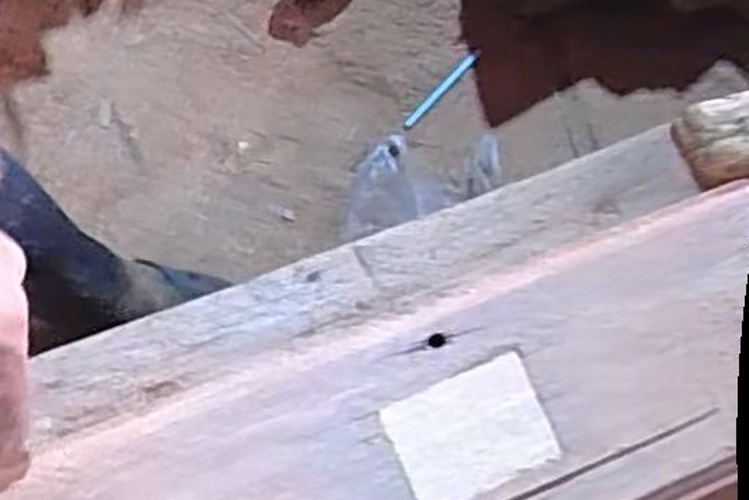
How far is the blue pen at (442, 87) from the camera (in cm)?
110.0
